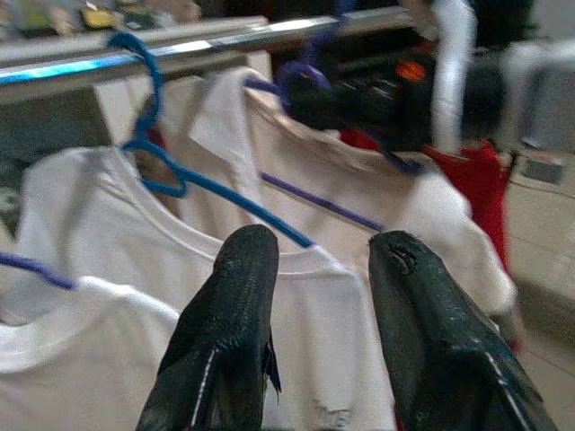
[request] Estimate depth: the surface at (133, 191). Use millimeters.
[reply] The depth is 270 mm.
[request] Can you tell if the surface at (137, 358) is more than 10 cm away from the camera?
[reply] yes
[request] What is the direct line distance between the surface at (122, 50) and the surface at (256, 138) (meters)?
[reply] They're about 0.121 m apart.
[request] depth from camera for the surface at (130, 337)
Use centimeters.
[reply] The camera is 23.2 cm from the surface at (130, 337).
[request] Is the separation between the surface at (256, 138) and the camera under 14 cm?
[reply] no
